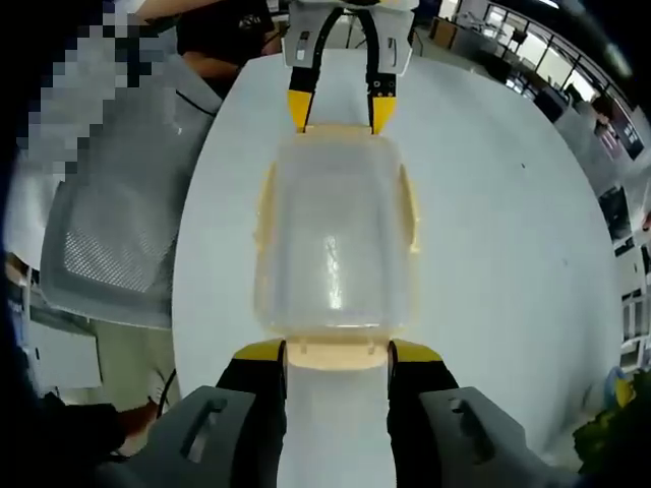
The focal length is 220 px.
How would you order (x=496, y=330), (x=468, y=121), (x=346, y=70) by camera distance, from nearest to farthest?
(x=496, y=330), (x=468, y=121), (x=346, y=70)

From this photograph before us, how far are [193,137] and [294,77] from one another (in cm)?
27.1

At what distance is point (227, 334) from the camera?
18.4 cm

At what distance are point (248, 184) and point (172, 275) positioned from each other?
15.7 cm

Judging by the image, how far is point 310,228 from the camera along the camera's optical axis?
20.7 cm

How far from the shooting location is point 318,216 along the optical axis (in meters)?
0.212

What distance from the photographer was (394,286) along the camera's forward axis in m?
0.199

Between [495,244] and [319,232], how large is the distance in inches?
8.79

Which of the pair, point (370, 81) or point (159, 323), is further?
point (159, 323)

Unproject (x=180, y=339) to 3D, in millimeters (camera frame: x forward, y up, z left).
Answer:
(179, -101, 171)

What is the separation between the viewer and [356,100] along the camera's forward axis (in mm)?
312

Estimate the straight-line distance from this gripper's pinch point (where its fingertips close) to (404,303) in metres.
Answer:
0.088

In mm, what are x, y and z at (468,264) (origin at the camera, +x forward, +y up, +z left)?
(212, -19, -153)

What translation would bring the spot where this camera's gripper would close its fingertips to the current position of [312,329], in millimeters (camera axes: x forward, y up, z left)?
(55, -17, 30)

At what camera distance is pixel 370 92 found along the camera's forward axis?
0.143 m

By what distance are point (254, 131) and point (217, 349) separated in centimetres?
30.1

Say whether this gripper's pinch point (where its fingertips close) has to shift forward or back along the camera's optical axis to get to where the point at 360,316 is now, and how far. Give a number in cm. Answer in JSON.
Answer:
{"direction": "forward", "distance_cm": 6.0}

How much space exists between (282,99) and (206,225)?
0.265 m

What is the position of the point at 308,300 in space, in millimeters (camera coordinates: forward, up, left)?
(192, -47, 23)

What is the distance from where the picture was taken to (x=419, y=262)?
0.212 m

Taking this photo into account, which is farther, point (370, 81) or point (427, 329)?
point (427, 329)

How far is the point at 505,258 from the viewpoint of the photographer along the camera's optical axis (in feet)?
0.708

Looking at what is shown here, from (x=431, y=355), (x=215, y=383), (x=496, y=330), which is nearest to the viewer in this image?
(x=431, y=355)

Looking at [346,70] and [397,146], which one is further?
[346,70]

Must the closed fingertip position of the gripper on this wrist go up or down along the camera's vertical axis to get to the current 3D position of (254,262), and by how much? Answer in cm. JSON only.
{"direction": "up", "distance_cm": 4.0}

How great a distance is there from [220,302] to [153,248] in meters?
0.127

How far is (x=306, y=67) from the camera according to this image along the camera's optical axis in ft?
0.405
